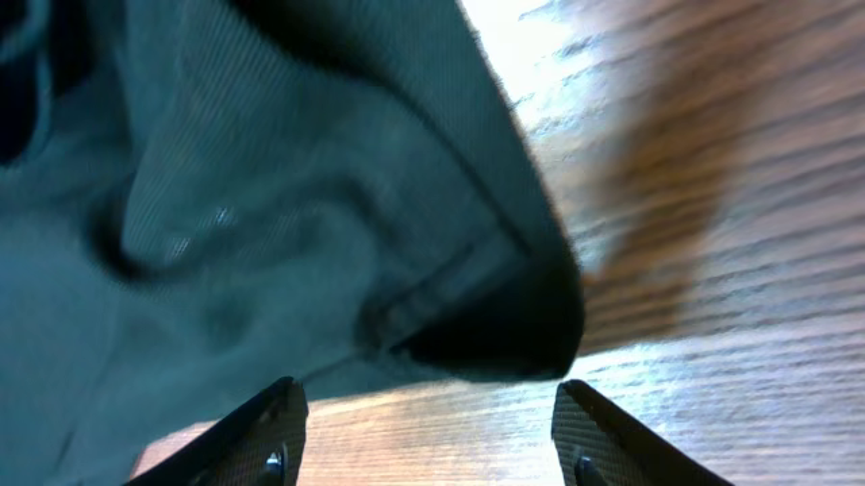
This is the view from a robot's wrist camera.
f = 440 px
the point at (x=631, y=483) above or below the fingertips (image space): Below.
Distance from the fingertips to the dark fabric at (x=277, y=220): 59 mm.
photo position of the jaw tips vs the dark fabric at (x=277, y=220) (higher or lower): Lower.
